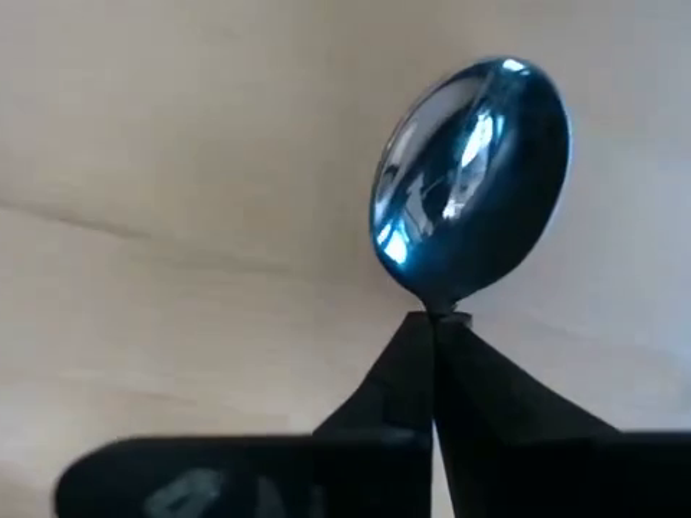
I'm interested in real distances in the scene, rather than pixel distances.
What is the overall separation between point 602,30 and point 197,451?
11.1 centimetres

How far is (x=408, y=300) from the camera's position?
131 mm

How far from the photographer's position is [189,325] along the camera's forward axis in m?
0.140

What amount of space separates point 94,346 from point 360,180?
97 millimetres

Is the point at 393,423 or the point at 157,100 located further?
the point at 157,100

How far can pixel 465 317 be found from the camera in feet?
0.395

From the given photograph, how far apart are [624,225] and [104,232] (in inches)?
5.41

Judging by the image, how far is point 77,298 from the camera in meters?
0.139

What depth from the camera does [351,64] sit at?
104 millimetres

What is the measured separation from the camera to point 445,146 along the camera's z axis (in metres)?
0.093

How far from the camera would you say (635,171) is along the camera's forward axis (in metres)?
0.110

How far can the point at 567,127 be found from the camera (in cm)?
9.4

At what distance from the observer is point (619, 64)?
9.9cm

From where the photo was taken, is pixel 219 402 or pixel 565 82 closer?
pixel 565 82

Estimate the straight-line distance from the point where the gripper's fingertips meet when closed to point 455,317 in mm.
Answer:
12

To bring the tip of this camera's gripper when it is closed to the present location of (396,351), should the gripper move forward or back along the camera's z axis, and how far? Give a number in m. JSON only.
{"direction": "back", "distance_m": 0.024}

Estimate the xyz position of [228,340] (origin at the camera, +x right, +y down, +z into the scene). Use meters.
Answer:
(-0.035, 0.024, 0.142)

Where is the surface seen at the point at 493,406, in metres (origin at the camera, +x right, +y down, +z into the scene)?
(0.021, 0.021, 0.063)

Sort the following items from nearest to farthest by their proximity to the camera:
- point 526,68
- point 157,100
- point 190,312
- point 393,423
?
point 393,423
point 526,68
point 157,100
point 190,312

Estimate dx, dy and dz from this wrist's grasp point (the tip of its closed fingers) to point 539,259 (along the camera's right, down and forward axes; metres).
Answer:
(0.034, -0.019, 0.014)

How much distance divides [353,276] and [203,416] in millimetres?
73

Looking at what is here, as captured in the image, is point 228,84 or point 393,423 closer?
point 393,423

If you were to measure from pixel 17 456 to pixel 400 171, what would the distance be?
0.170 m

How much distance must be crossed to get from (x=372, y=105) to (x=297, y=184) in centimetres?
2.7

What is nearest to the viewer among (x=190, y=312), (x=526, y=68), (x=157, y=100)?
(x=526, y=68)

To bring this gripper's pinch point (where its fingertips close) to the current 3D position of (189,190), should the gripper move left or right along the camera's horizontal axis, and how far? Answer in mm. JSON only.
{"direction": "left", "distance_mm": 58}

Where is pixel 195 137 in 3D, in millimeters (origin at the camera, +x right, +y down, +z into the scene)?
(-36, -29, 115)
